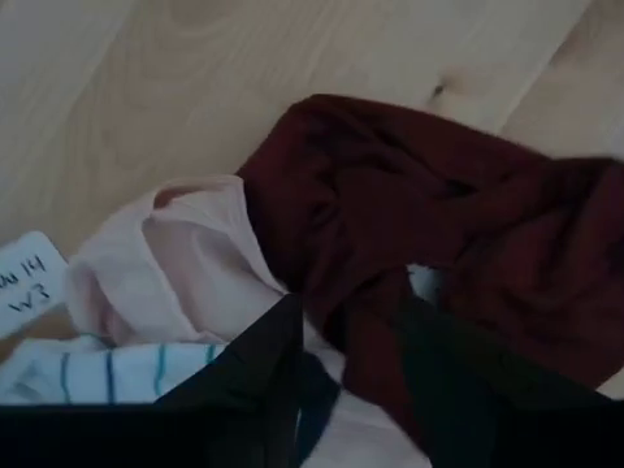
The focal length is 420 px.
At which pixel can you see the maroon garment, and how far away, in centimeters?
[363, 330], 18.2 centimeters

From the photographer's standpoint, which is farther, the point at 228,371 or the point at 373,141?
the point at 373,141

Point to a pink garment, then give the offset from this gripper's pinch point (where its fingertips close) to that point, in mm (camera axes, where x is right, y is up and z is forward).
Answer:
(193, 260), offset (-60, 9, 66)

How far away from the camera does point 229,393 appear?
5.8 cm

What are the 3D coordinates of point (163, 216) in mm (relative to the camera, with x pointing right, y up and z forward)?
(-62, 7, 175)

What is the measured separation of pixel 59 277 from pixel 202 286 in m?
0.082

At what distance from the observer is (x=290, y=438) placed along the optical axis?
0.092 meters

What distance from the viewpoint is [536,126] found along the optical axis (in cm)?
21.7

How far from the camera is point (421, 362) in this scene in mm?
86

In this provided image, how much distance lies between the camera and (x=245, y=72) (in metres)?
0.195

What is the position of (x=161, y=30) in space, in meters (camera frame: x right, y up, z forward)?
(-0.067, 0.091, 0.188)

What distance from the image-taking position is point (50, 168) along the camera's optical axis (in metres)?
0.193

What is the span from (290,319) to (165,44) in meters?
0.157

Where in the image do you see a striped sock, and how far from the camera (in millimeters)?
(100,371), 169 millimeters

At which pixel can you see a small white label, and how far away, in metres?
[11, 282], 0.201 metres

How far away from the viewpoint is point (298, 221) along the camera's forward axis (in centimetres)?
18.3

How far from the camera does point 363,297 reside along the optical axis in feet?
0.609

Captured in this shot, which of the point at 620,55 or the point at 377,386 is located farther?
the point at 620,55

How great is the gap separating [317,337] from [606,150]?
7.25 inches

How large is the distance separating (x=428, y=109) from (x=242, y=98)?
9.1cm
